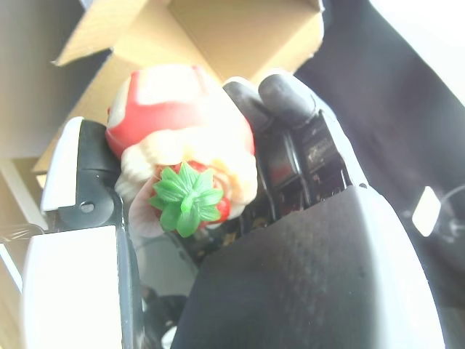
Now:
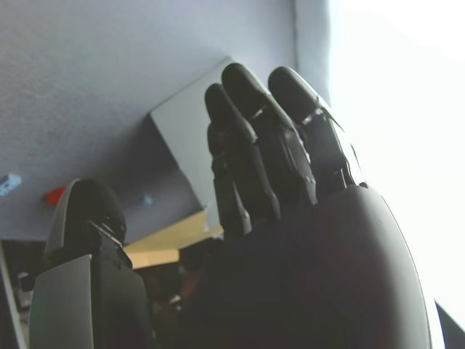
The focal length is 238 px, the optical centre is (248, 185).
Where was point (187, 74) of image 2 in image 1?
out of view
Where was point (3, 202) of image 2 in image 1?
out of view
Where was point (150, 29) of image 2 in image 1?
out of view
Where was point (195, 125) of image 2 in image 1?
out of view
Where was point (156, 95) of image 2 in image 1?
out of view
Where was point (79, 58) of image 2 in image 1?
out of view
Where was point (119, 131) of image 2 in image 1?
out of view
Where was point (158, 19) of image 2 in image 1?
out of view
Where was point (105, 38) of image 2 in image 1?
out of view
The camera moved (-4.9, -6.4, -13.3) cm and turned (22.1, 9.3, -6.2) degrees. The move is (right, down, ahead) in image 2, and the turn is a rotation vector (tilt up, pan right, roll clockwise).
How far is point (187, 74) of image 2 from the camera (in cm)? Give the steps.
In image 1: out of view, so can't triangulate
Estimated depth ≈ 32.3 cm
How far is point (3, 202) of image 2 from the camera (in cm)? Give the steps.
In image 1: out of view, so can't triangulate
Estimated depth ≈ 33.0 cm
